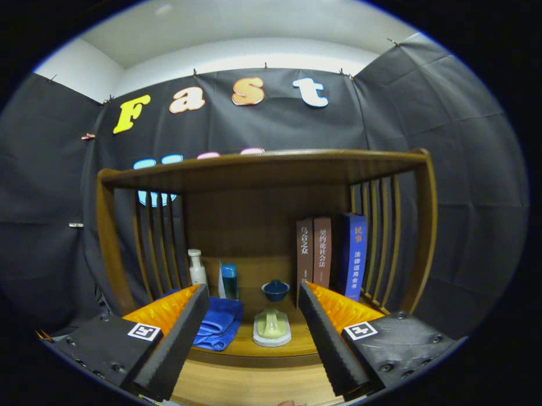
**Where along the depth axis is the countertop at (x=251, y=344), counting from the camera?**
It's about 26.9 cm away.

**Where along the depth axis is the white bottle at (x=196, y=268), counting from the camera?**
It's about 44.1 cm away.

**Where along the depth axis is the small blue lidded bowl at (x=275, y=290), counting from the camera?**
It's about 45.0 cm away.

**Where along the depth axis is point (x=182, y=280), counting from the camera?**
It's about 49.1 cm away.

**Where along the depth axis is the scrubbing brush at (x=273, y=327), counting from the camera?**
It's about 28.4 cm away.

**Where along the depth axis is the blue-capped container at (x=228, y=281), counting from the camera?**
It's about 43.5 cm away.

